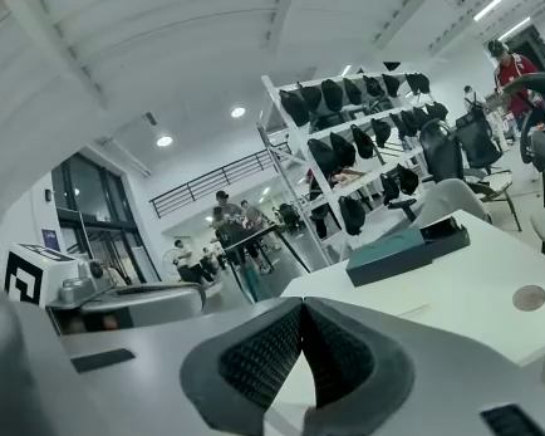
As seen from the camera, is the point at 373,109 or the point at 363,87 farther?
the point at 373,109

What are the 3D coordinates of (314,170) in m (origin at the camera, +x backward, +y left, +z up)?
(-1.174, -0.266, 0.307)

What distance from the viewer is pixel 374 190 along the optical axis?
177.48 inches

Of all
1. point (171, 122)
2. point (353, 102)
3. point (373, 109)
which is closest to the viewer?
point (353, 102)

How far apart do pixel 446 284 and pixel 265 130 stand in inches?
71.71

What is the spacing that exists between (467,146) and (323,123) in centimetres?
270.8

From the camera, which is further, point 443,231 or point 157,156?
point 157,156

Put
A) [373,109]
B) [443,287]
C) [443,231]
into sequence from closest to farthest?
[443,287] < [443,231] < [373,109]

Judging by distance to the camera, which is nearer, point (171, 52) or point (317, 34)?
point (171, 52)

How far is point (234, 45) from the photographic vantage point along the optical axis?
165.0 cm

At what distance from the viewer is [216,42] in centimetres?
152.2

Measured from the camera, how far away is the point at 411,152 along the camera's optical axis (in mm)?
1350

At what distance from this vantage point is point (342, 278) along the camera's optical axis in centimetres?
65.9

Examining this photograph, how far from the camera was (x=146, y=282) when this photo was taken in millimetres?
5097

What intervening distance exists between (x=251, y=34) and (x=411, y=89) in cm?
186.7

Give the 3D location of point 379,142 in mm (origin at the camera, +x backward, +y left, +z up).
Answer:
(-1264, -824, 588)

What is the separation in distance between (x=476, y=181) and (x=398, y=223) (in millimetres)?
1064

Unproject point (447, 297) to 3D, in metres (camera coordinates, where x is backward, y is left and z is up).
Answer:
(-0.277, -0.347, -0.171)

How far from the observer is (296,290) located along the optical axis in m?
0.783

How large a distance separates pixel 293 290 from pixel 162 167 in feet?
25.218

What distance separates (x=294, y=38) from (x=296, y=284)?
2.687 meters

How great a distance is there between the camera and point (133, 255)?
5121mm

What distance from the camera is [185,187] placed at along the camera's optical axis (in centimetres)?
691.6
